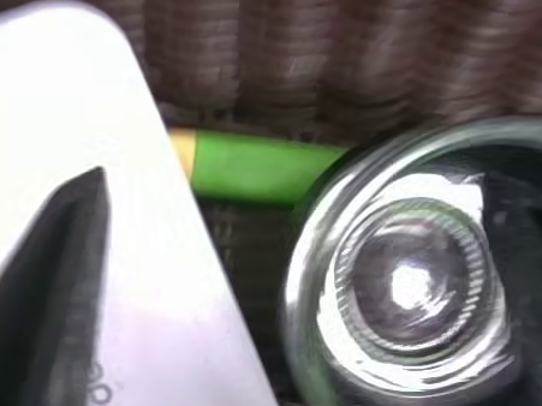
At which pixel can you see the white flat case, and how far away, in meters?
(162, 340), 0.150 meters

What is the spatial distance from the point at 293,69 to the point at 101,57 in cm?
4.9

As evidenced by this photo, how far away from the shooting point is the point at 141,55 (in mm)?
188

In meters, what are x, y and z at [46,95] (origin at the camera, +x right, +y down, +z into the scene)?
(-0.046, -0.022, 0.156)

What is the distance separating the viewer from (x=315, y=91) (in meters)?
0.198

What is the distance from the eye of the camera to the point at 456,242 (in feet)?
0.589

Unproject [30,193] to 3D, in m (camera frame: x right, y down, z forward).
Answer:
(-0.047, -0.002, 0.151)

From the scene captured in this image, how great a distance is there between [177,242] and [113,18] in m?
0.055

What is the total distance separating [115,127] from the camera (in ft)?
0.514

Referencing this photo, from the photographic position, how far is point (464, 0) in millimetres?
162

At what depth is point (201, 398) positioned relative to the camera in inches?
5.91

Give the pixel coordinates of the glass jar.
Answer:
[480,315]

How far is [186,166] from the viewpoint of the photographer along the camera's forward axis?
190mm

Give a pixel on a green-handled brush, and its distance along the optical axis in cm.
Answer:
(239, 166), 19.2 cm

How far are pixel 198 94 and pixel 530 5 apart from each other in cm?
8.2

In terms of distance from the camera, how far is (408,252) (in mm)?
180
